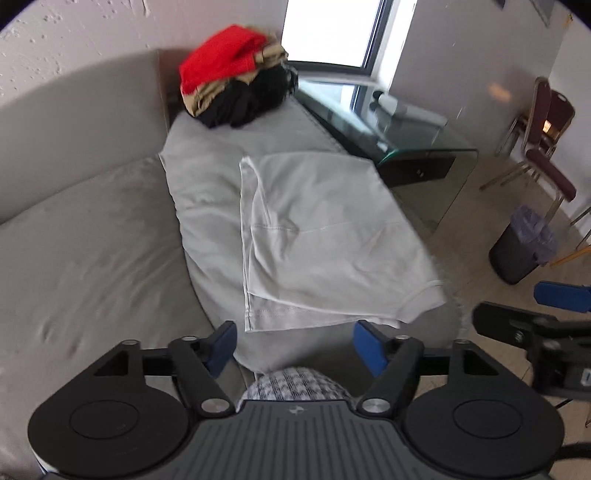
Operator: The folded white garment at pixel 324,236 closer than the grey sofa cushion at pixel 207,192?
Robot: Yes
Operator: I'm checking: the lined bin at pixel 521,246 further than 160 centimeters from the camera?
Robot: No
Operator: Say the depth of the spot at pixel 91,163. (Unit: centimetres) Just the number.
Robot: 46.0
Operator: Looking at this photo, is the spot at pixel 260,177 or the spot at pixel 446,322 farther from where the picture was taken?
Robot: spot at pixel 260,177
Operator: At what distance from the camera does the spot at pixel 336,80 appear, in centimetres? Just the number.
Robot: 92.3
